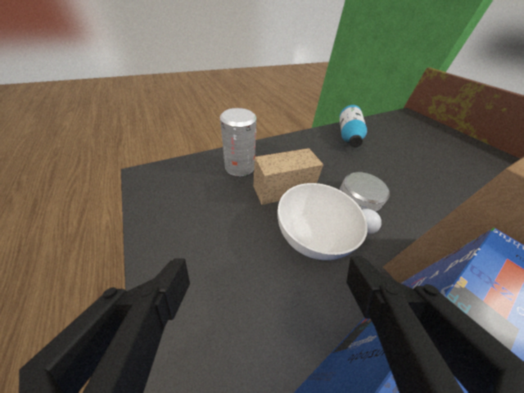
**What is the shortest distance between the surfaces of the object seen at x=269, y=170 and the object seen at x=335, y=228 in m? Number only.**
0.020

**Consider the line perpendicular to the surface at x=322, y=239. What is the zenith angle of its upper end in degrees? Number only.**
0

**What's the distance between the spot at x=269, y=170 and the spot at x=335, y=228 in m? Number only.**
0.151

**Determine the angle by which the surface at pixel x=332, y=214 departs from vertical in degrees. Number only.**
38

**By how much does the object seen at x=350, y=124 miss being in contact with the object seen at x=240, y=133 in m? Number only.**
0.252

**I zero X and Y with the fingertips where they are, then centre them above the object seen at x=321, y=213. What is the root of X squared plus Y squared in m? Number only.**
0.167

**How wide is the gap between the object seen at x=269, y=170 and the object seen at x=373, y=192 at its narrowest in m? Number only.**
0.054

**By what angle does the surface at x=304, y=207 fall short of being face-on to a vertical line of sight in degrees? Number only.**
50

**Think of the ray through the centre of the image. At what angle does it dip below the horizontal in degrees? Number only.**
47

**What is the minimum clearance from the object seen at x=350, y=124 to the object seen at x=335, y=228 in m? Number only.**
0.225

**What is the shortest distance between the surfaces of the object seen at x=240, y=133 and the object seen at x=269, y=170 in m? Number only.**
0.034

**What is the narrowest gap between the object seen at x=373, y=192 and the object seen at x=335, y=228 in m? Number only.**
0.041

